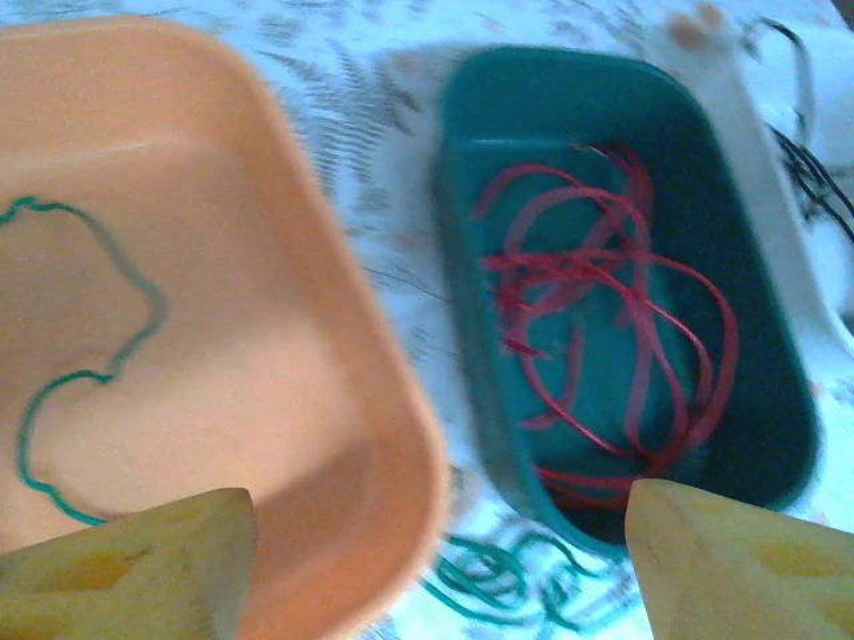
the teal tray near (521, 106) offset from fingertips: 48 millimeters right, 53 millimeters up, 249 millimeters forward.
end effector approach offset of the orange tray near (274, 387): 130 millimeters.
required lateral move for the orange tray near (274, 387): Left.
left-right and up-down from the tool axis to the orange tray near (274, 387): 74 millimeters left, 59 millimeters down.
